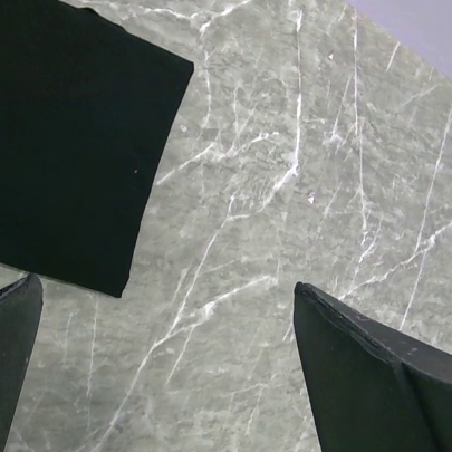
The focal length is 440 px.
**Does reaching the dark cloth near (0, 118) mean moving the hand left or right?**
left

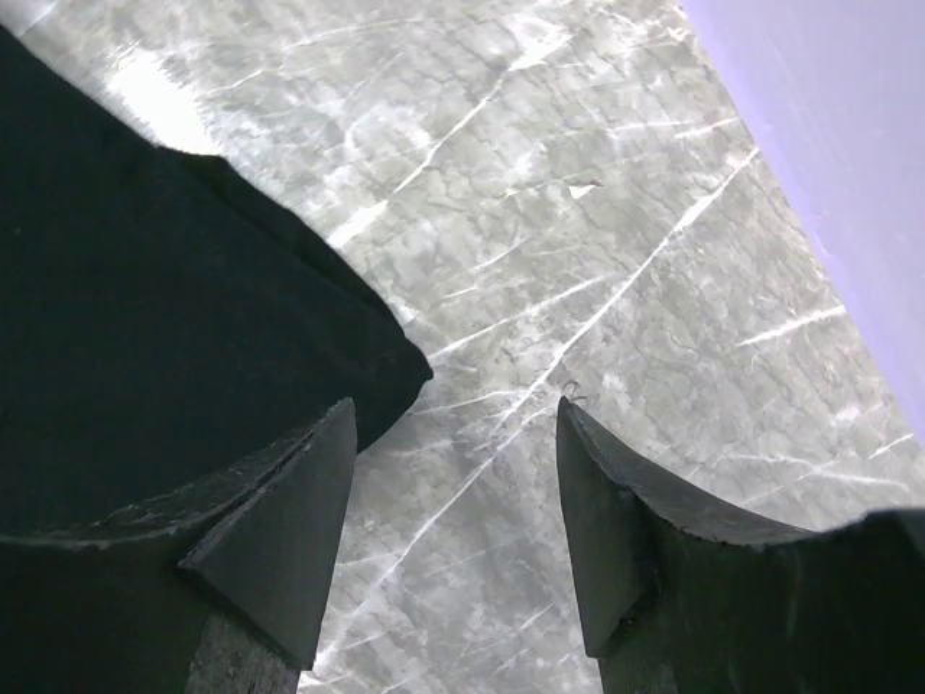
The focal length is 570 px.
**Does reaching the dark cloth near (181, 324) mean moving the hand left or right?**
left

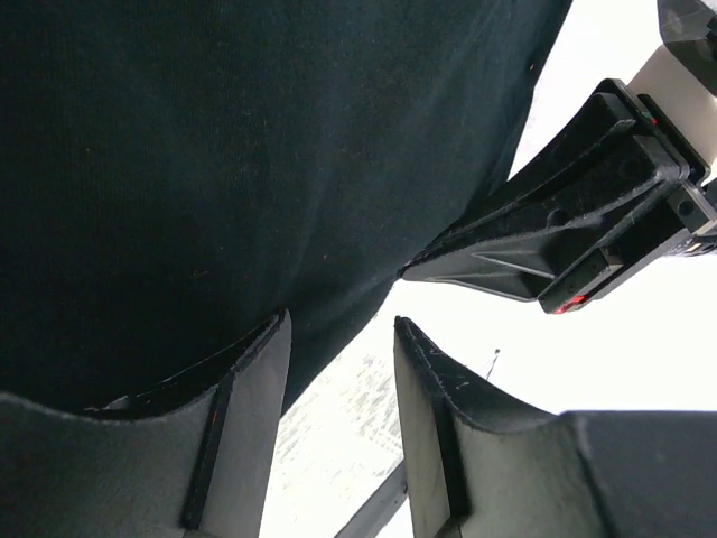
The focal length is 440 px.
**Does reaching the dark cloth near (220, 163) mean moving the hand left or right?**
left

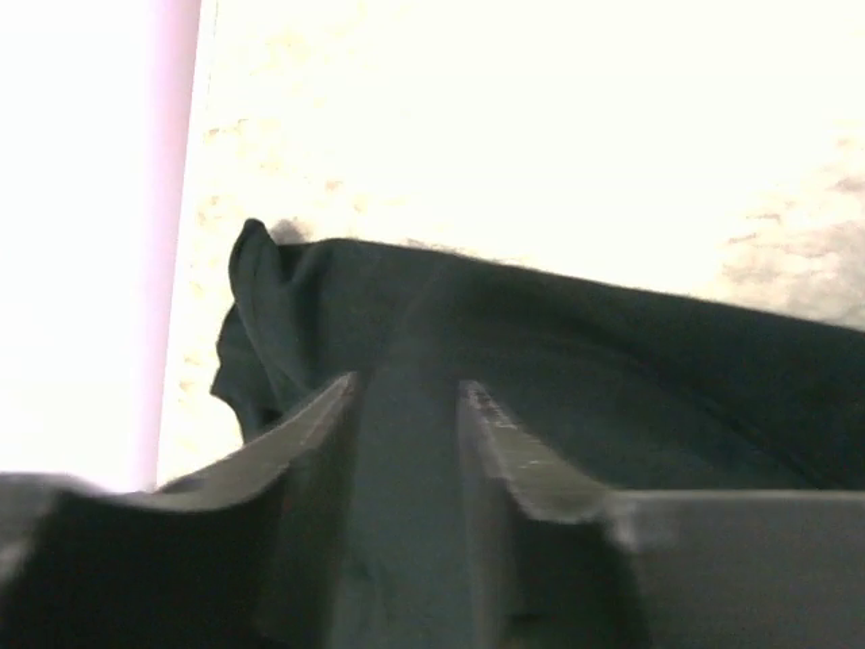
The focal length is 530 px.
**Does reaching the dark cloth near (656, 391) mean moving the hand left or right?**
right

